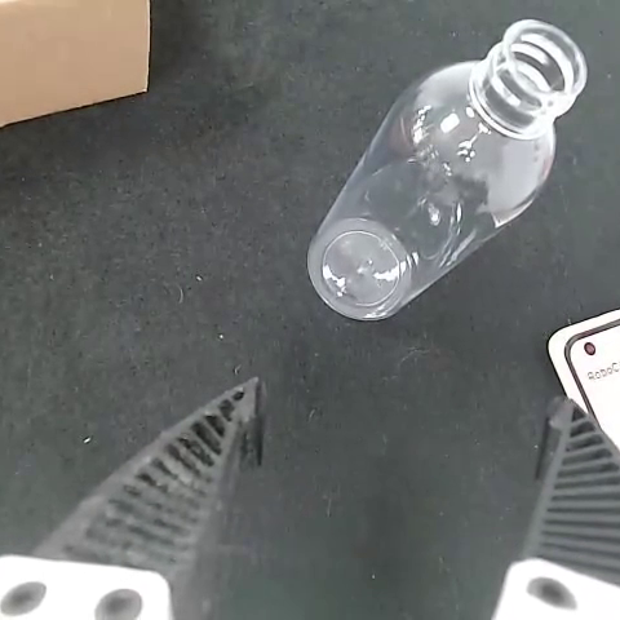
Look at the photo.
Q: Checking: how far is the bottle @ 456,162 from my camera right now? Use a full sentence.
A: Looking through the camera, the bottle @ 456,162 is about 0.125 m away.
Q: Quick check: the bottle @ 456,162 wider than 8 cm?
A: nope
